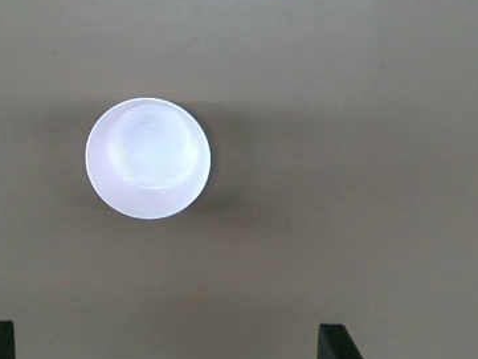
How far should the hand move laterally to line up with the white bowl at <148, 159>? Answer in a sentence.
Measured left/right from the fingertips, the white bowl at <148, 159> sits 4.5 cm left.
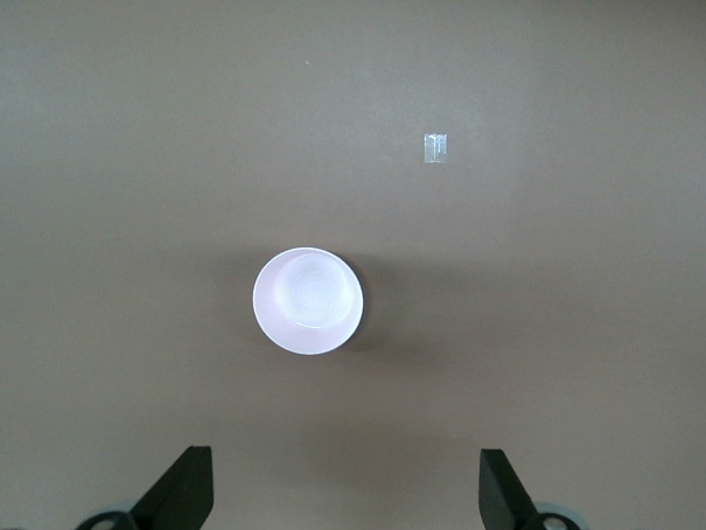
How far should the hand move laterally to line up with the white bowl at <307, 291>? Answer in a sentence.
Measured left/right from the fingertips, the white bowl at <307, 291> sits 7.2 cm left.
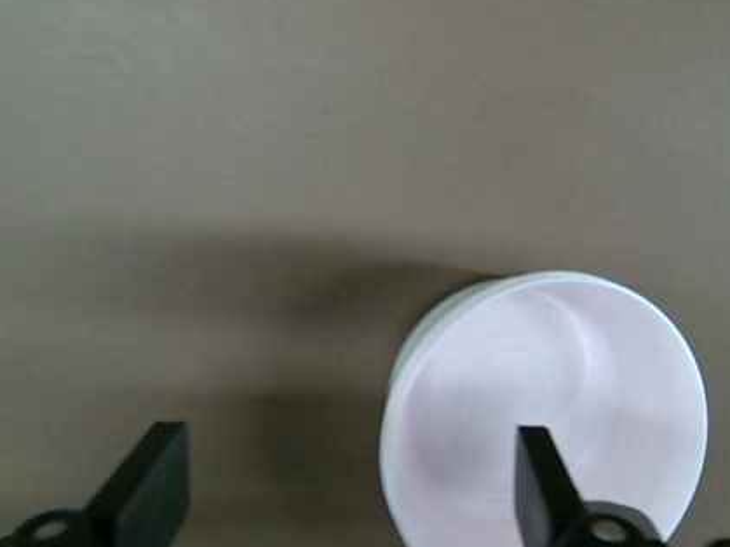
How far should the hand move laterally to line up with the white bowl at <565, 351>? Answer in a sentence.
Measured left/right from the fingertips, the white bowl at <565, 351> sits 7.7 cm right.
